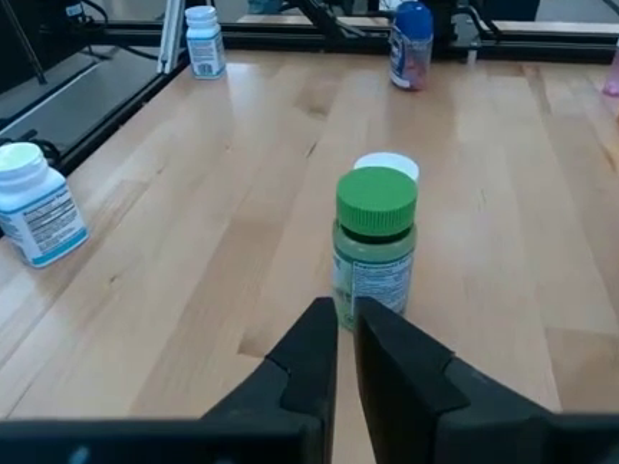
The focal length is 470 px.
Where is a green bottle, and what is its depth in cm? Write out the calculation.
Position in the image: (375, 249)
Edge pixels: (331, 245), (413, 248)
Apparent span = √((413 - 331)² + (248 - 245)²) = 82 px
Real span ≈ 4.5 cm
Distance from the camera = focal length × real span / apparent span = 470 × 4.5 / 82 = 25.8 cm
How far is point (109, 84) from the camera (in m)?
2.908
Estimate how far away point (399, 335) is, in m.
0.083
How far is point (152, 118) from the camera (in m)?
0.548
